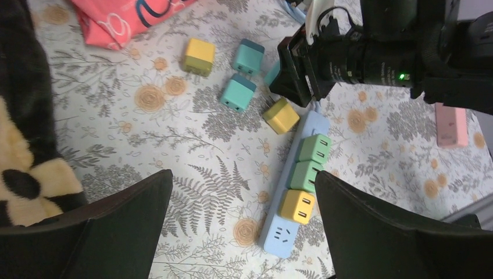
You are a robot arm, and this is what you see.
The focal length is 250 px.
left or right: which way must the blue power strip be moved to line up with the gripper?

left

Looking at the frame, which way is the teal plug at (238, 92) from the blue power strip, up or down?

up

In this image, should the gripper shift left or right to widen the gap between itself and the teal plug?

right

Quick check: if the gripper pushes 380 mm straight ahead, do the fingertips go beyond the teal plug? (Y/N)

Y

